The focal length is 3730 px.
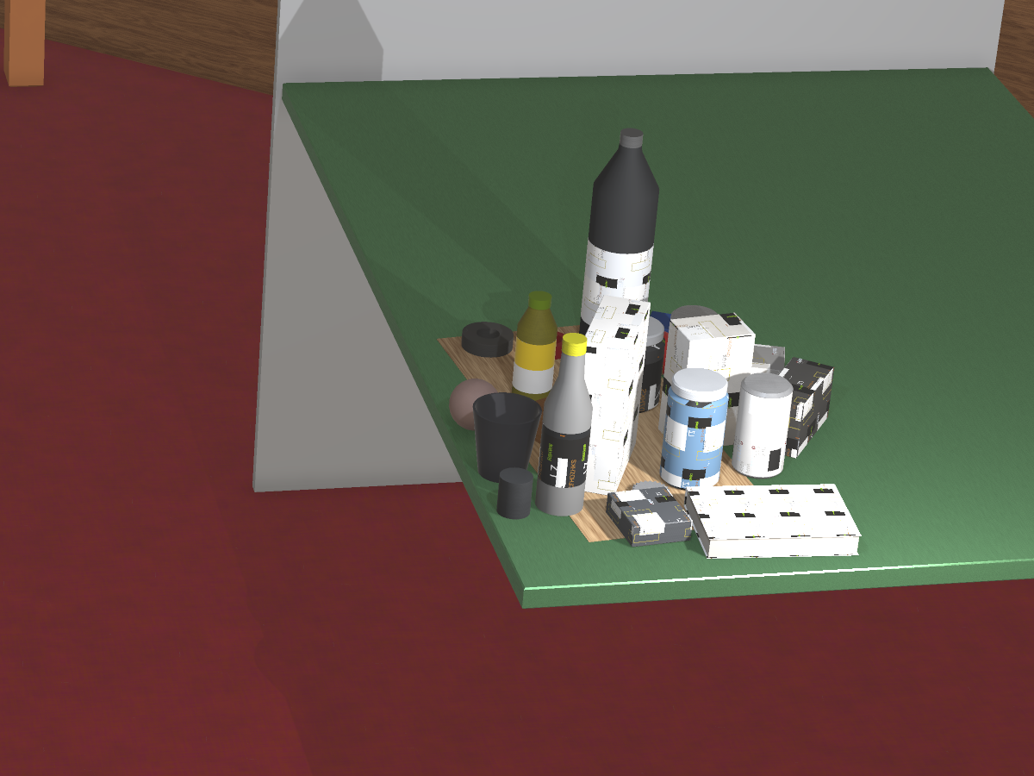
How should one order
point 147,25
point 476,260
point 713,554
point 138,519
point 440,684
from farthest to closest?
1. point 147,25
2. point 138,519
3. point 440,684
4. point 476,260
5. point 713,554

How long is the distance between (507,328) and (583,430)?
1.587 ft

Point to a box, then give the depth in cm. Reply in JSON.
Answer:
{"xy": [649, 516], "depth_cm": 456.9}

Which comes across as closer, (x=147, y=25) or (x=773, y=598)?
(x=773, y=598)

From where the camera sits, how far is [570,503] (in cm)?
460.7

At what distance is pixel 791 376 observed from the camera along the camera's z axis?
190.48 inches

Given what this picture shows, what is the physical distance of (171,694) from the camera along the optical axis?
18.135 ft

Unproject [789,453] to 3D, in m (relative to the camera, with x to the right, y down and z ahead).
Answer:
(0.351, 0.085, 4.798)

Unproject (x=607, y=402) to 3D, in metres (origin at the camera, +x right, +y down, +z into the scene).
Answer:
(0.111, 0.018, 4.611)

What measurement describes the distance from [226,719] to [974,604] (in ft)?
4.13

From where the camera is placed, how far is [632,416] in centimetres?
471.2

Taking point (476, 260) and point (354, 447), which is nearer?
point (476, 260)

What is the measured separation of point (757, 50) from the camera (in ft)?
19.50

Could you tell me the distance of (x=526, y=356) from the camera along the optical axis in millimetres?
4845

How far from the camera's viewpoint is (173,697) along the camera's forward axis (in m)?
5.52

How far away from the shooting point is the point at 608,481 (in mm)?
4659

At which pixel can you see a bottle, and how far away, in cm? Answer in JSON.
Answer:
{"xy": [535, 348], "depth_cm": 483.7}

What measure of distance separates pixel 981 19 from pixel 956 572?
165.6cm

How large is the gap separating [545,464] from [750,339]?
1.129 ft
